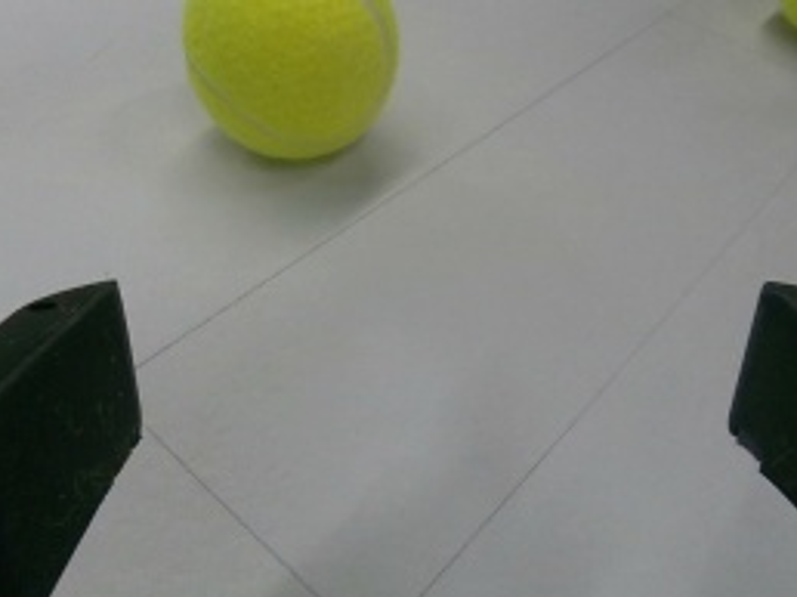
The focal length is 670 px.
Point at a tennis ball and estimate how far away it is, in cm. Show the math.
Location: (288, 57)
Edges: (193, 80), (390, 80)
Size in the image = 390 - 193 = 197 px
True size: about 5.9 cm
Depth = focal length * true size / size in the image = 670 * 5.9 / 197 = 20.1 cm
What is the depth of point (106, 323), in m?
0.09
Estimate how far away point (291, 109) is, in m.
0.19
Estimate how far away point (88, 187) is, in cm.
21.1
